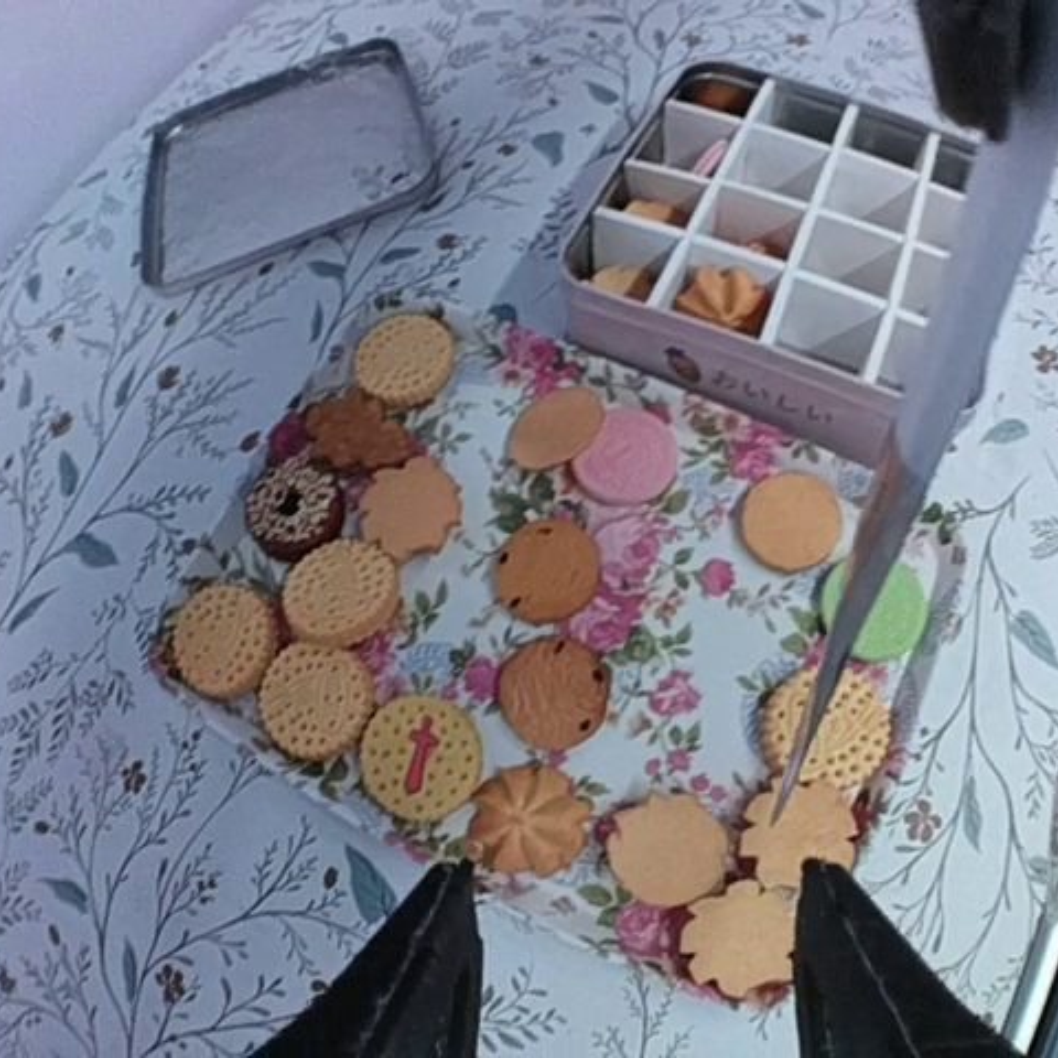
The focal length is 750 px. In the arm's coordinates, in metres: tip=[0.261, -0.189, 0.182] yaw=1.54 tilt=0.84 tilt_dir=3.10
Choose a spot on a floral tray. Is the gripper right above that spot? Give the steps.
Floral tray: at (697, 629)
Where the gripper would land: (633, 848)
Error right in the image: about 0.024 m
Error up in the image: about 0.083 m
Image right, in the arm's axes = (cos(yaw), sin(yaw)) = (cos(1.54), sin(1.54)) = (0.031, 1.000)
Image up, in the arm's axes = (-sin(yaw), cos(yaw)) = (-1.000, 0.031)
Move = error right * image right + error up * image up = 0.024 * (0.031, 1.000) + 0.083 * (-1.000, 0.031) = (-0.082, 0.027) m
Goal = tip + move = (0.261, -0.189) + (-0.082, 0.027) = (0.179, -0.162) m
Distance to move = sqrt((-0.082)^2 + 0.027^2) = 0.086 m
Lined up (within 0.02 m)? 0.086 >= 0.02, so no
